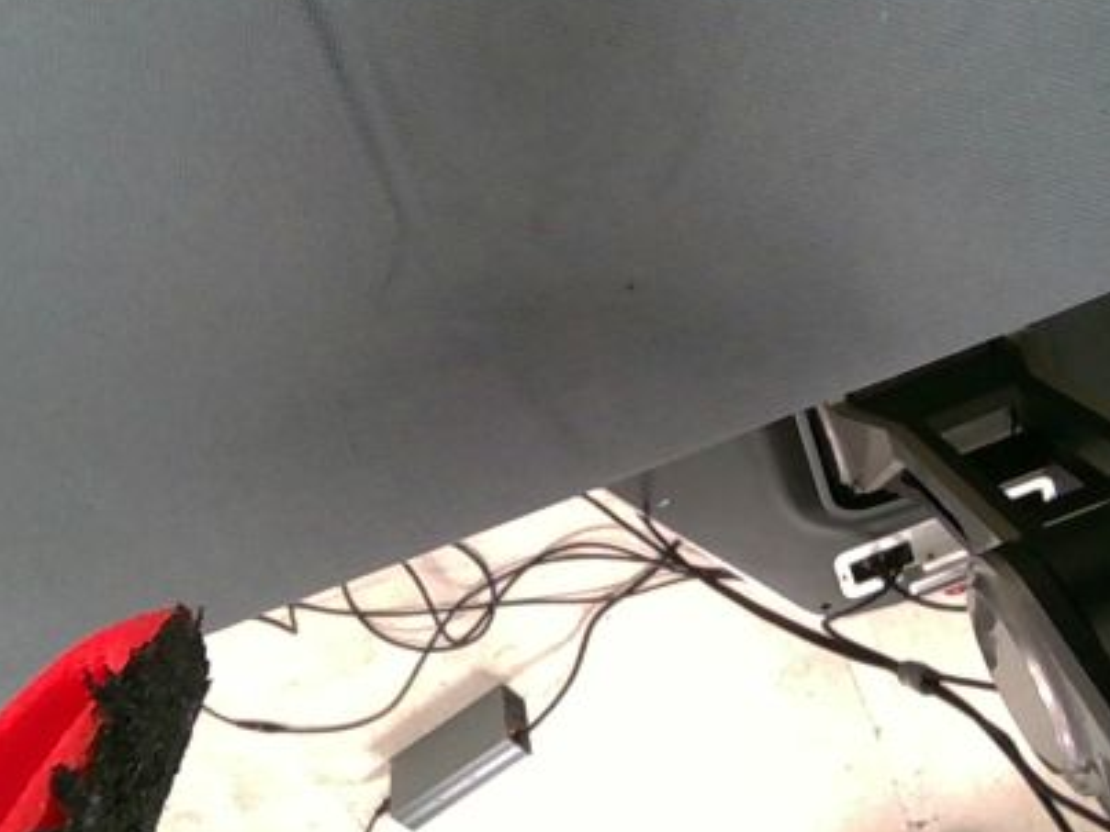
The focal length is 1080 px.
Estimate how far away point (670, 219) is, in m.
0.20
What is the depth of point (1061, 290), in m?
0.22
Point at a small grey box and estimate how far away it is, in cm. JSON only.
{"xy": [461, 756], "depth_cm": 143.6}
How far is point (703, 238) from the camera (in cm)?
19.8
